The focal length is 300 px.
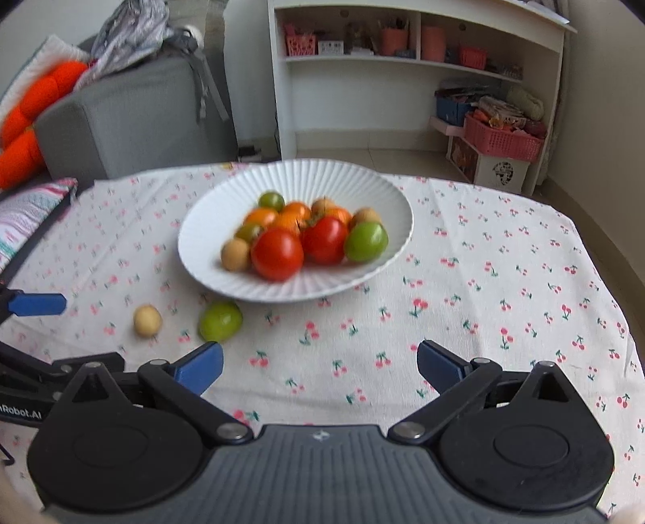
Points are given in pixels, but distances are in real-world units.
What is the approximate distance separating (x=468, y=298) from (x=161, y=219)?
35.1 centimetres

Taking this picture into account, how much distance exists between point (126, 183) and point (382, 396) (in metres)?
0.489

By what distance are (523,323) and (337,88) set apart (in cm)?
121.0

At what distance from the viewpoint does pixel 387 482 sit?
0.042 metres

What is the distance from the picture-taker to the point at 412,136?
4.003ft

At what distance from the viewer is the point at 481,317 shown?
8.32 inches

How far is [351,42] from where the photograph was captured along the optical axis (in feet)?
2.838

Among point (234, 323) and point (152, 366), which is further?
point (234, 323)

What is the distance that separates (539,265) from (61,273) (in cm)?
55.9

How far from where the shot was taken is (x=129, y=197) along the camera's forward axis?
394 millimetres

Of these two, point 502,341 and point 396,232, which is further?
point 396,232

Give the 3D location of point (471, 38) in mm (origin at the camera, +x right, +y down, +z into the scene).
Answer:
(629, -977, 835)

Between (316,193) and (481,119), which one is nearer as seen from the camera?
(316,193)

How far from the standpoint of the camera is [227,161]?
41.60 inches

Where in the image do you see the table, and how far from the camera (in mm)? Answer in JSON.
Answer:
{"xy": [484, 306], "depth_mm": 218}

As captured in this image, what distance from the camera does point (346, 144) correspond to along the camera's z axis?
126.2 cm

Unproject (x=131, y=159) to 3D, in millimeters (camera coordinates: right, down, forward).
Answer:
(-384, -233, 493)

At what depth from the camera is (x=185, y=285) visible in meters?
0.254
